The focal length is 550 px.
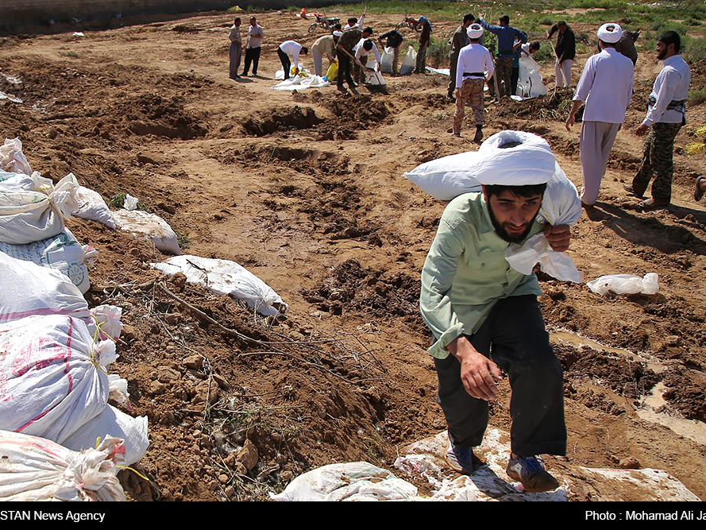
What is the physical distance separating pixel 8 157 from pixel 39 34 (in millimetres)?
15066

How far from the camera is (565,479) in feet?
7.85

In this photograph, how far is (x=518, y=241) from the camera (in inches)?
81.4

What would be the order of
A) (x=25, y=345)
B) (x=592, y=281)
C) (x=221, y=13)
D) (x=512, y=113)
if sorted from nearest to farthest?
(x=25, y=345)
(x=592, y=281)
(x=512, y=113)
(x=221, y=13)

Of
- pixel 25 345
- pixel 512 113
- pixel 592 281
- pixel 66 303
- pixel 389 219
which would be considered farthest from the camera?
pixel 512 113

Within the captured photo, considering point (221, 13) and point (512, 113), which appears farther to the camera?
point (221, 13)

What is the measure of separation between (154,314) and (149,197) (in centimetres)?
277

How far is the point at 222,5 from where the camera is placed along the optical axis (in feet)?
68.2

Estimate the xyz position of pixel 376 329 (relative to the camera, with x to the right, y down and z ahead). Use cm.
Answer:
(17, 45, 388)

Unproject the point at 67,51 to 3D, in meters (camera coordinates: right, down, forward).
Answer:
(-6.68, -5.01, 12.78)

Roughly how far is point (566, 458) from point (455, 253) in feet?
4.55

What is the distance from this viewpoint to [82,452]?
151cm

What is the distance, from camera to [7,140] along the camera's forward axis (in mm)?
3787

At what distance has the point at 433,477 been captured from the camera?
2433 mm

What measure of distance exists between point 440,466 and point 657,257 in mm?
3448

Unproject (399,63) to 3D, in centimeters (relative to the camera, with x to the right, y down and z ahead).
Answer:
(115, -493, 1354)

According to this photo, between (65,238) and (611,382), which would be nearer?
(65,238)

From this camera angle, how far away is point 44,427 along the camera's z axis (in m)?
1.63

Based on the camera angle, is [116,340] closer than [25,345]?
No

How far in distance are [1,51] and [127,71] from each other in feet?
15.9

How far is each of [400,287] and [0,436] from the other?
326 centimetres

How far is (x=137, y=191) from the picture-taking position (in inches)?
206

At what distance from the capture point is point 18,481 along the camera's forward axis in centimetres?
139
